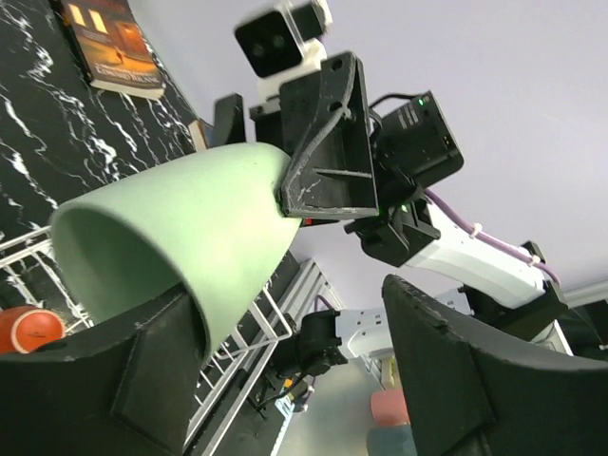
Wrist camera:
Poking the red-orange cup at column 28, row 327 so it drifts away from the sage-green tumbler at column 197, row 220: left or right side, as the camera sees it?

Right.

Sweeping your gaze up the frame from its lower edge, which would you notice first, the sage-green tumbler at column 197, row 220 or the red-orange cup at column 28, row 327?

The red-orange cup.

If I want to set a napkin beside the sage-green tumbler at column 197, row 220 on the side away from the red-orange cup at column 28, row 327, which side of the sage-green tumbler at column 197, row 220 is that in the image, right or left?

Right.

